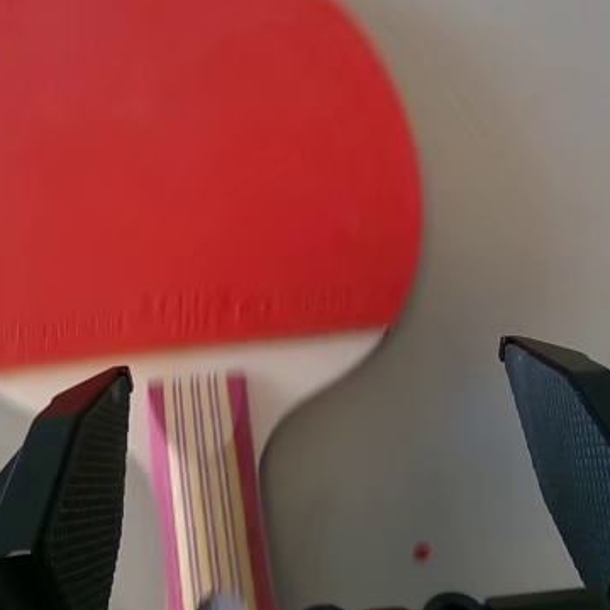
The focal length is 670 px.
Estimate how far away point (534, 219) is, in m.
0.202
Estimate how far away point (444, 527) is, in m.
0.185
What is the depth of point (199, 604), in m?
0.163
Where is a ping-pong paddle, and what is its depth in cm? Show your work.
Position in the image: (156, 171)
Opposite edges: (9, 399), (392, 86)
Size in pixels = sqrt((392 - 9)^2 + (399 - 86)^2) = 495 px
True size ≈ 14.3 cm
Distance = focal length * true size / size in pixels = 670 * 14.3 / 495 = 19.4 cm
